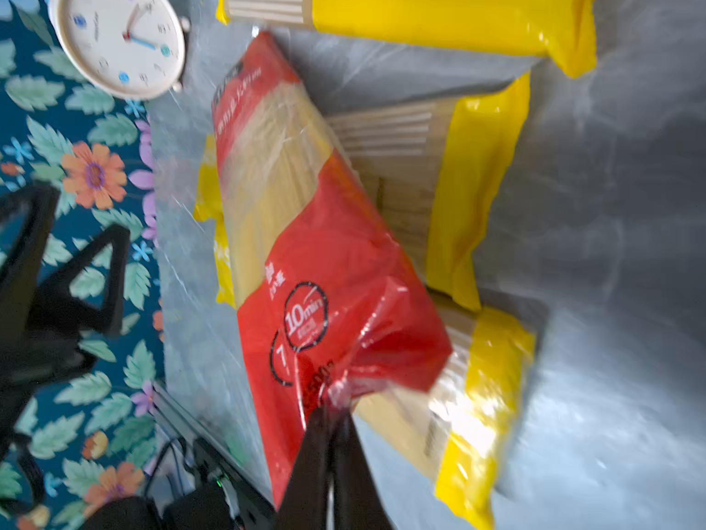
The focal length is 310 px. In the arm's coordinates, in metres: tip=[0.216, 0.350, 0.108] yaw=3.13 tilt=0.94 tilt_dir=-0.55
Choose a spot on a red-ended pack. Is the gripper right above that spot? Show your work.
Red-ended pack: at (340, 326)
Going straight down, the gripper lands at: (442, 358)
Error right in the picture: about 0.003 m
Error up in the picture: about 0.027 m
Picture right, in the arm's axes = (cos(yaw), sin(yaw)) = (cos(3.13), sin(3.13)) = (-1.000, 0.012)
Picture up, in the arm's axes = (-sin(yaw), cos(yaw)) = (-0.012, -1.000)
Move = error right * picture right + error up * picture up = 0.003 * (-1.000, 0.012) + 0.027 * (-0.012, -1.000) = (-0.003, -0.027) m
Goal = tip + move = (0.216, 0.350) + (-0.003, -0.027) = (0.213, 0.323) m
Length of the move = sqrt((-0.003)^2 + (-0.027)^2) = 0.027 m
Lined up (within 0.02 m)? 0.027 >= 0.02, so no
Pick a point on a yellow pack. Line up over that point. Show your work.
Yellow pack: at (499, 16)
Going straight down, the gripper lands at: (442, 358)
Error right in the picture: about 0.021 m
Error up in the picture: about 0.131 m
Picture right, in the arm's axes = (cos(yaw), sin(yaw)) = (cos(3.13), sin(3.13)) = (-1.000, 0.012)
Picture up, in the arm's axes = (-sin(yaw), cos(yaw)) = (-0.012, -1.000)
Move = error right * picture right + error up * picture up = 0.021 * (-1.000, 0.012) + 0.131 * (-0.012, -1.000) = (-0.023, -0.131) m
Goal = tip + move = (0.216, 0.350) + (-0.023, -0.131) = (0.193, 0.219) m
Length of the move = sqrt((-0.023)^2 + (-0.131)^2) = 0.133 m
Lined up before the move (within 0.02 m)? 0.133 >= 0.02, so no
